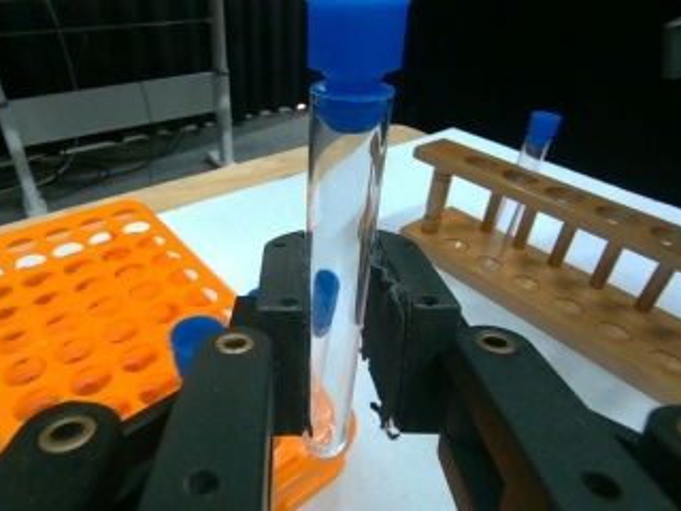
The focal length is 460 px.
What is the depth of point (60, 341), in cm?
22.3
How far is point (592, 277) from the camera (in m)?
0.320
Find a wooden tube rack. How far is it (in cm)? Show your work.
Pixel: (658, 350)
Opposite edges: (559, 339), (610, 201)
Apparent span = √((610 - 559)² + (339 - 201)²) = 147 px
Real span ≈ 9.0 cm
Distance from the camera = focal length × real span / apparent span = 460 × 9.0 / 147 = 28.2 cm
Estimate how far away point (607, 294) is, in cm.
31.5
